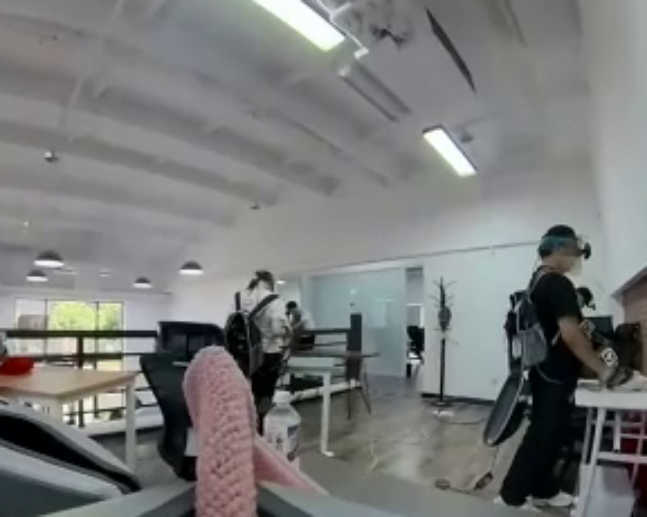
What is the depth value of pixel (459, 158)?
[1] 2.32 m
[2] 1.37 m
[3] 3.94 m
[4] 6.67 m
[3]
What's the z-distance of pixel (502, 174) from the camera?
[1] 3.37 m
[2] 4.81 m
[2]
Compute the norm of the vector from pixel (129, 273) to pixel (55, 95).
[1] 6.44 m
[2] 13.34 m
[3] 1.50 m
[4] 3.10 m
[4]
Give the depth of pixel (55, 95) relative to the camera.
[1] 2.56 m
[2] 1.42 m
[1]
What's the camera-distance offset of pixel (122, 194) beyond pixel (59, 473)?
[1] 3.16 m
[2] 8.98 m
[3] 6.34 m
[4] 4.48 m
[4]
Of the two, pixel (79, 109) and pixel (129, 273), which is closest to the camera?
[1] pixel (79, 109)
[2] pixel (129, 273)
[1]
